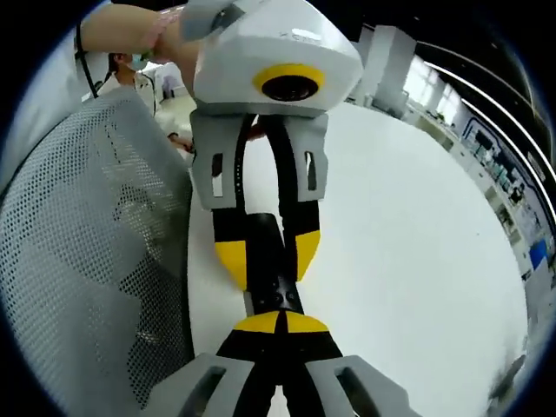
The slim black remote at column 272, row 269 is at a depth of 16 centimetres.
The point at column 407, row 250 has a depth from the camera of 21 centimetres.
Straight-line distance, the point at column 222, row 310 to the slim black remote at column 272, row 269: 6 centimetres.
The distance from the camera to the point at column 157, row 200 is 18 centimetres.
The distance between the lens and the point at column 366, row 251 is 20 centimetres.
